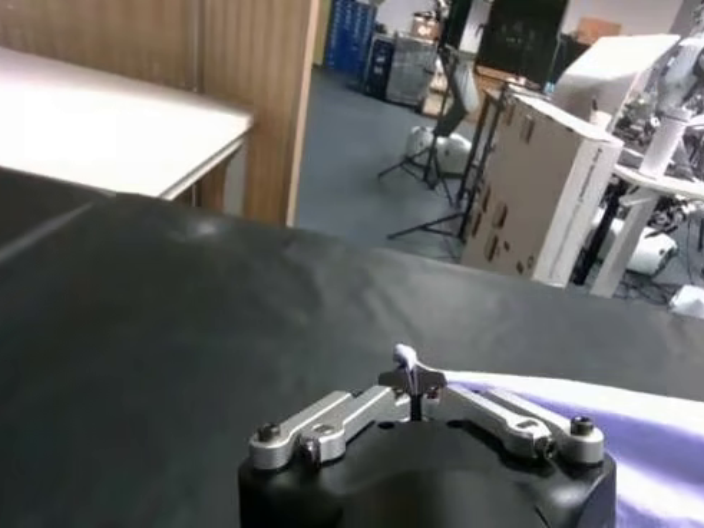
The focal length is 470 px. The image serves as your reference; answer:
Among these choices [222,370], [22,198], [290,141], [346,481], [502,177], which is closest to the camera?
[346,481]

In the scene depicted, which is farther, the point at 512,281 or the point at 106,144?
the point at 106,144

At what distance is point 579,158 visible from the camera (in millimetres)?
1153

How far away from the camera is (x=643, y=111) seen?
2630mm

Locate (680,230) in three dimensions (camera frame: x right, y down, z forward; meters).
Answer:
(2.650, -0.273, 3.566)

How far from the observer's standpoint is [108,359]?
0.341 metres

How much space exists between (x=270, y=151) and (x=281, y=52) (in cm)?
20.8

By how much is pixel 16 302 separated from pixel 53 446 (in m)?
0.150

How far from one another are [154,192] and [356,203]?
2.296 m

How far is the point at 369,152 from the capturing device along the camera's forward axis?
12.703ft

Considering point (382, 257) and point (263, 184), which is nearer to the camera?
point (382, 257)

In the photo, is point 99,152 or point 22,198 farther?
point 99,152

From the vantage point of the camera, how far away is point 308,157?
348.7cm

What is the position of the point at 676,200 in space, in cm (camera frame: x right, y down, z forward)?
(144.2, -28.5, 196.8)

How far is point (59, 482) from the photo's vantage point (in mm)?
258

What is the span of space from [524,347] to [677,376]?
16.3cm

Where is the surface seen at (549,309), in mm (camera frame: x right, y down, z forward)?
(222, 50, 509)

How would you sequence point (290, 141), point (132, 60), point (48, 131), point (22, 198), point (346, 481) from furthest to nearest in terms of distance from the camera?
1. point (132, 60)
2. point (290, 141)
3. point (48, 131)
4. point (22, 198)
5. point (346, 481)

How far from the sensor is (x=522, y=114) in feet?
5.200

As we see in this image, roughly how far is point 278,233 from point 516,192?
1177mm

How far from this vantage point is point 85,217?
1.654 ft

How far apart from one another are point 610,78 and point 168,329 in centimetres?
244.4

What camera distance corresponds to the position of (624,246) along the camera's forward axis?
4.764ft
